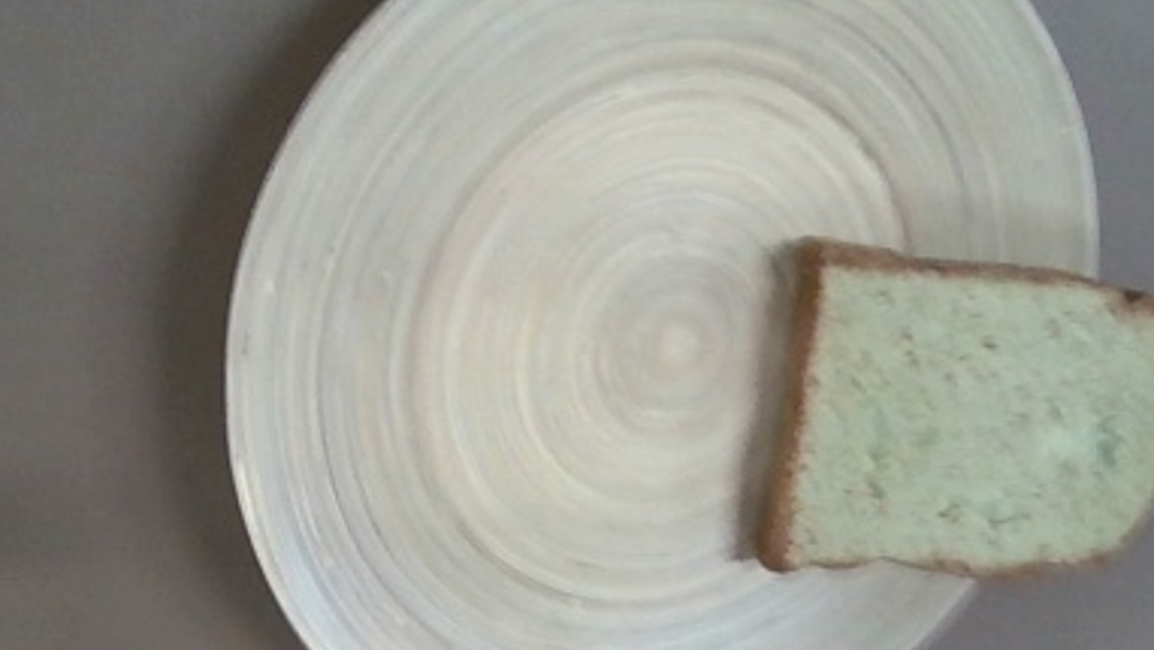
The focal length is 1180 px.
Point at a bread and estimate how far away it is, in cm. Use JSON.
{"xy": [989, 412], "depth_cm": 40.2}
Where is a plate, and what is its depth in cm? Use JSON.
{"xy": [705, 55], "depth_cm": 35.3}
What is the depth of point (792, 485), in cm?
40.7
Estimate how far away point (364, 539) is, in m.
0.359
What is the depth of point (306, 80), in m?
0.334
